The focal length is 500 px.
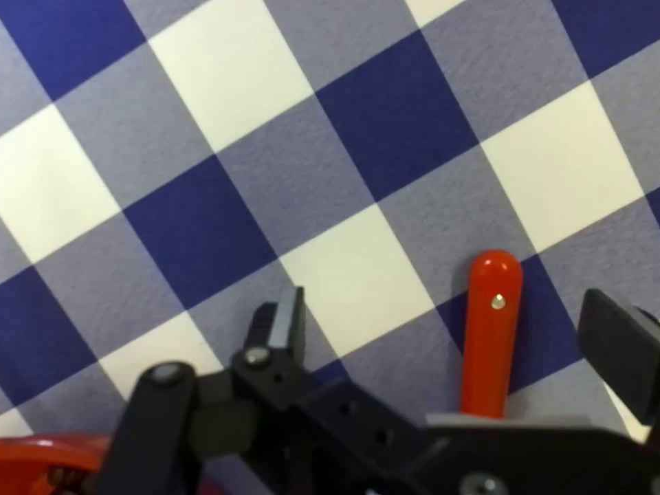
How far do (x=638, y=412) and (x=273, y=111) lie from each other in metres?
0.143

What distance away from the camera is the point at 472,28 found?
16.7cm

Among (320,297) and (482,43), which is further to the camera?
(320,297)

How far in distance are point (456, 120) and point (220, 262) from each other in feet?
0.323

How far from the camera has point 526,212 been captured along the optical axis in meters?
0.177

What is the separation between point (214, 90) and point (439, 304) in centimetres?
11.1

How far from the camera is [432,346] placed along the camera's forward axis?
0.620ft

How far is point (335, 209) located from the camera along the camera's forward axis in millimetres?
181

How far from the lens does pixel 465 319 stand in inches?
7.33

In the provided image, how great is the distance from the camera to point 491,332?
0.569ft

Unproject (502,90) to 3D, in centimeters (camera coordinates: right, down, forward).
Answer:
(5.9, -5.4, 17.0)

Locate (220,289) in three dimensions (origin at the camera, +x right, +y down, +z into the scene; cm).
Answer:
(-4.1, 1.6, 19.0)

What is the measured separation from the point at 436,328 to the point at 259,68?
0.370ft

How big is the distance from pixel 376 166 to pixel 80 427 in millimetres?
156

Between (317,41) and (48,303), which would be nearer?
(317,41)

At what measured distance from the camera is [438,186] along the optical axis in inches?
6.99

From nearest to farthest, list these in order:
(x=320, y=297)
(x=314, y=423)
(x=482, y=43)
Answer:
1. (x=314, y=423)
2. (x=482, y=43)
3. (x=320, y=297)

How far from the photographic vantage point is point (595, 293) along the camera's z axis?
0.152 m

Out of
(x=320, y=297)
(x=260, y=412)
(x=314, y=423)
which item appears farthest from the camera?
(x=320, y=297)

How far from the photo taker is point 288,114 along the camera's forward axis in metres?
0.176

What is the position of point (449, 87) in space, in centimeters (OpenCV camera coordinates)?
(4.1, -5.5, 17.1)

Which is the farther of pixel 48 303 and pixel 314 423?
pixel 48 303
